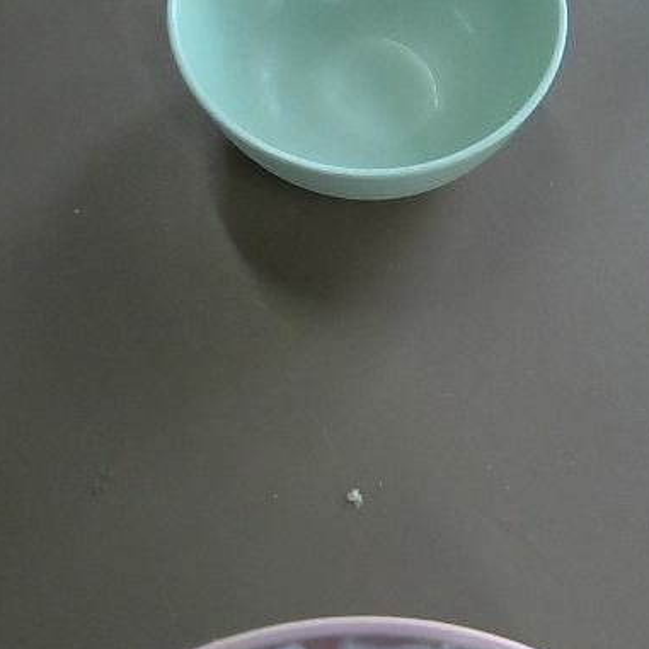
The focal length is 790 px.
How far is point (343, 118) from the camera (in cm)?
30.5
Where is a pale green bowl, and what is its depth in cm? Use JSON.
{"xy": [368, 26], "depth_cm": 31.4}
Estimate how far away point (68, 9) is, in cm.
32.7
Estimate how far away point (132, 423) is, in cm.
26.9
